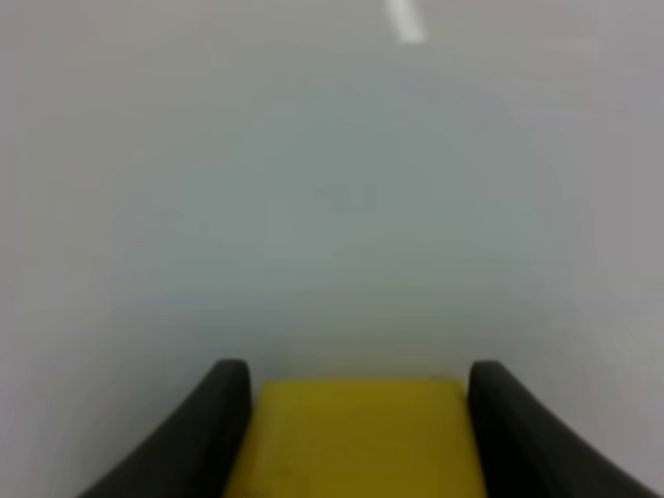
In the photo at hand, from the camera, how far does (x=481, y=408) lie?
0.352 ft

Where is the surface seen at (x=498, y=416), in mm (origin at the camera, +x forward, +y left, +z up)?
(99, -25, -26)

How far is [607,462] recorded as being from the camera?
84 millimetres

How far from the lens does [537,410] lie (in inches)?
3.79

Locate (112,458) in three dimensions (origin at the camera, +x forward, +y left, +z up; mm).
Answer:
(130, 45, -43)

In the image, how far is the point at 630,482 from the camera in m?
0.078

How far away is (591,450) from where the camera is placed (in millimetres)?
87

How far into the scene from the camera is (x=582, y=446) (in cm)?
8.7

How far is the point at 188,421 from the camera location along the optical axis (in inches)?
3.75

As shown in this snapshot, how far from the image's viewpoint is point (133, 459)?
8.6 centimetres

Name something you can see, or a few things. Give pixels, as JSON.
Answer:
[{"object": "yellow cube", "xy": [358, 441]}]
